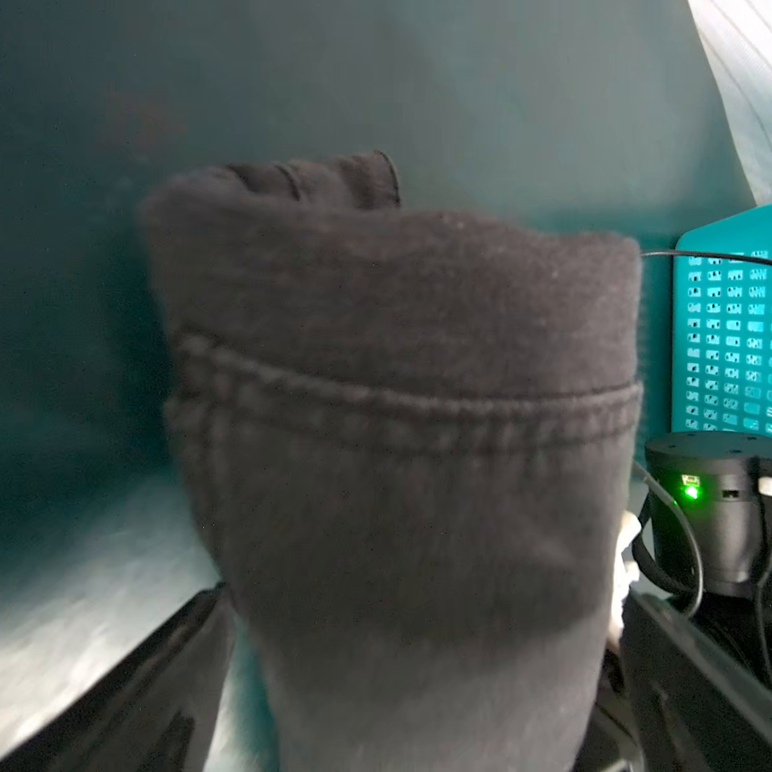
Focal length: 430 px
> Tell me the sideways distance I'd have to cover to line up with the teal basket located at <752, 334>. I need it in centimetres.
21.5 centimeters to the right, roughly.
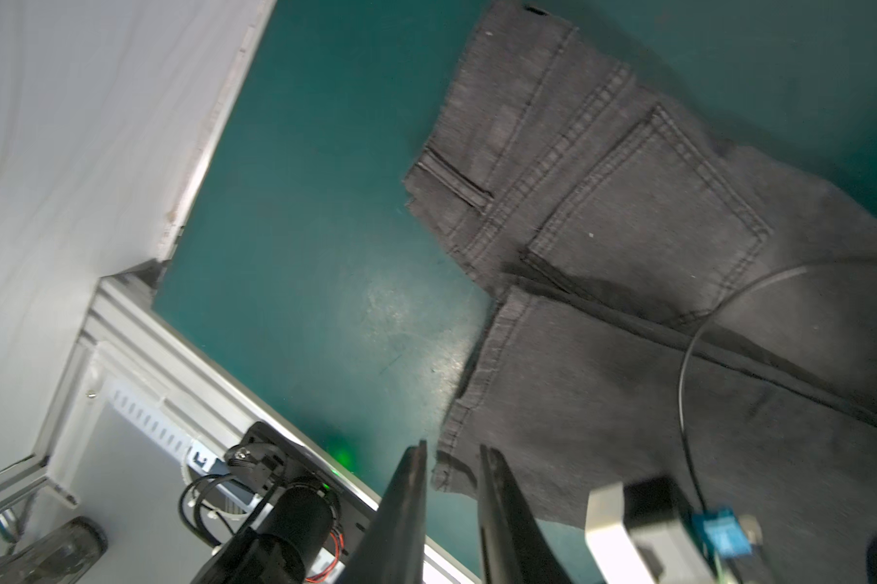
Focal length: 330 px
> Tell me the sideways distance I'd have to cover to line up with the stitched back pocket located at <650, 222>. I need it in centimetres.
14.3 centimeters to the right, roughly.
